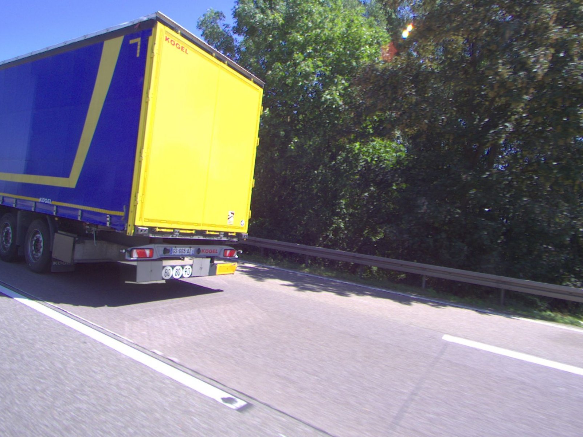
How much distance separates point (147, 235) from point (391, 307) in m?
4.96

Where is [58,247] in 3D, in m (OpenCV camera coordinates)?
(-4.06, 0.49, 6.21)

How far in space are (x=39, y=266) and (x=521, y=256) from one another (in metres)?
12.6

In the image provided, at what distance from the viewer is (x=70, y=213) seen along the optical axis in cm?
585

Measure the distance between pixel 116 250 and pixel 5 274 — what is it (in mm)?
2396

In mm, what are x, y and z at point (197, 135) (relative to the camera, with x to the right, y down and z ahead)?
(-1189, -1006, 4553)

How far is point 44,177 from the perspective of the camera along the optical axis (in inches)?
250

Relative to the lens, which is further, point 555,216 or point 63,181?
point 555,216

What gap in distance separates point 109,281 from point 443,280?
9.80 metres

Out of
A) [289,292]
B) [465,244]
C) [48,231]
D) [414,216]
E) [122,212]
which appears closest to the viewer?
[122,212]

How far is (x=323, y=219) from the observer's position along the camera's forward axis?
13505 millimetres

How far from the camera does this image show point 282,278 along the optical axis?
9.53m

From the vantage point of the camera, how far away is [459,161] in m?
11.0

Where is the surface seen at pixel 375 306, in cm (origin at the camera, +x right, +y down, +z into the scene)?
(172, 174, 738)

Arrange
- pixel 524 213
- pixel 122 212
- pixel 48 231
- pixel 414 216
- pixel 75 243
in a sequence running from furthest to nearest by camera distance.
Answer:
pixel 414 216 → pixel 524 213 → pixel 48 231 → pixel 75 243 → pixel 122 212

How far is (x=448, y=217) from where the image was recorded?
34.6 ft

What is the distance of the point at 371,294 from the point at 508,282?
12.0 ft

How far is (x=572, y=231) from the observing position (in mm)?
9670

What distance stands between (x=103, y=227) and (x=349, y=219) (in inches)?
439

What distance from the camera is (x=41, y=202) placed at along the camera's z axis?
251 inches

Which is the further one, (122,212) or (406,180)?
(406,180)

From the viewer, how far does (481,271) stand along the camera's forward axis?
1035 centimetres
